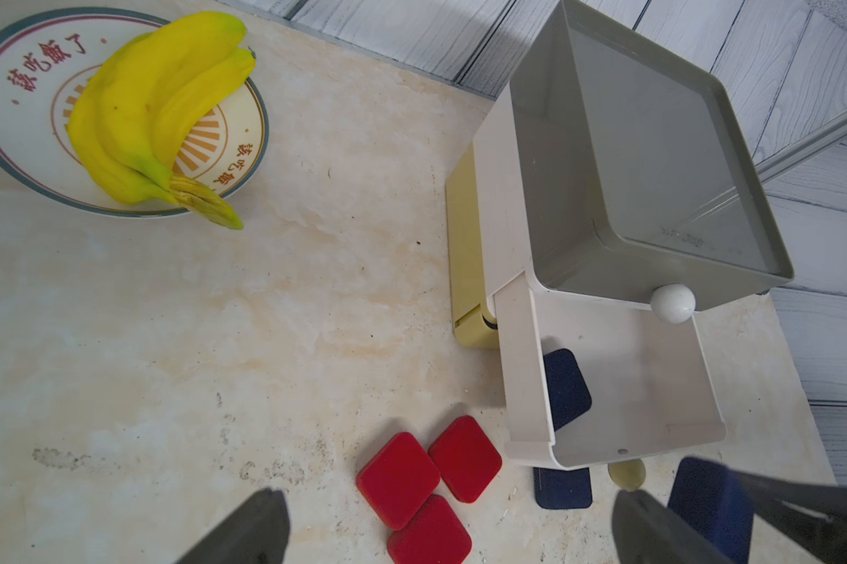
Lateral shift needed to align the end effector with the white knob (m)?
From here, 0.167 metres right.
From the wrist camera view, how far is the plate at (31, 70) from the fingertips (m)?
0.447 metres, roughly.
how far in front of the tool tip is the white knob, along the approach
(in m)
0.171 metres or so.
